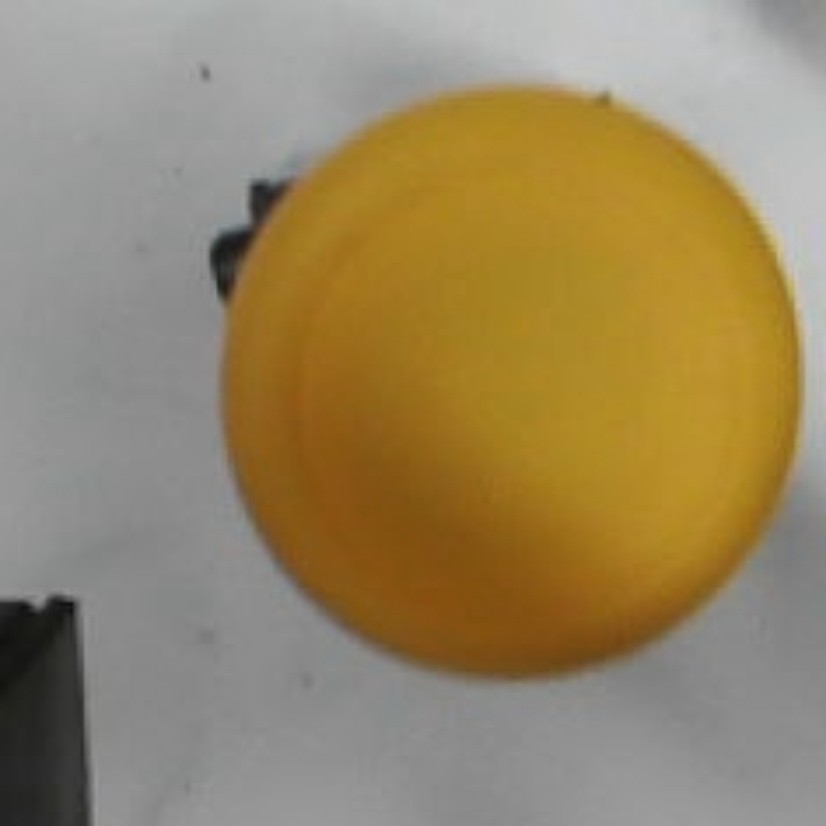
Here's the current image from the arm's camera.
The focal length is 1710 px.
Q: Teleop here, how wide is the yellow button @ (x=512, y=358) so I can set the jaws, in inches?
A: 1.5 inches
